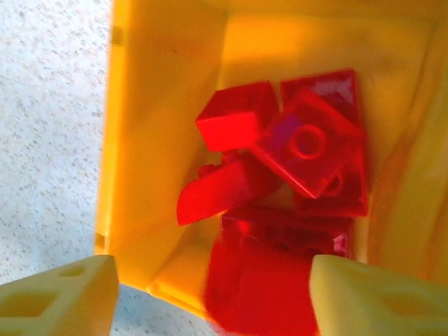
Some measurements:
Question: How far does the arm still need to advance before the fingertips are even with the blurred red brick at [271, 285] in m?
Answer: 0.02

Question: In the camera on the hand, the blurred red brick at [271, 285] is how much up or down from the gripper center line in m?
Answer: down: 0.03

Question: Where's the blurred red brick at [271, 285] relative to the claw, left or right?
Answer: right

